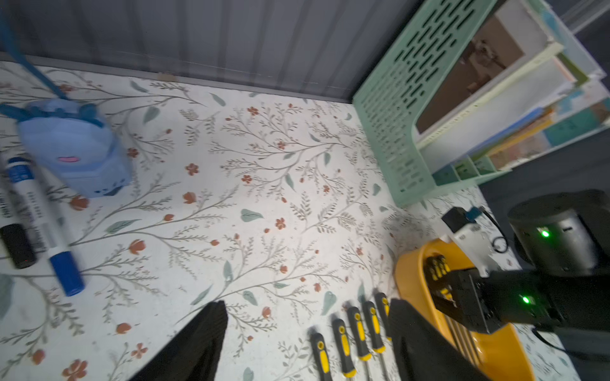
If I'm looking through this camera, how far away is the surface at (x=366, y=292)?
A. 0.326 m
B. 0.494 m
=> A
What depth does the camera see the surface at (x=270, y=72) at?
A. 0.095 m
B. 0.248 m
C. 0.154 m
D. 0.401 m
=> D
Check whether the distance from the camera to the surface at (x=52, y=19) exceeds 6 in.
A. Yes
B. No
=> A
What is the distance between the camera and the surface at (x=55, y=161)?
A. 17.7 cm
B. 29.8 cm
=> A
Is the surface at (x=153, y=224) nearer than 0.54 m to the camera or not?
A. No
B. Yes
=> B
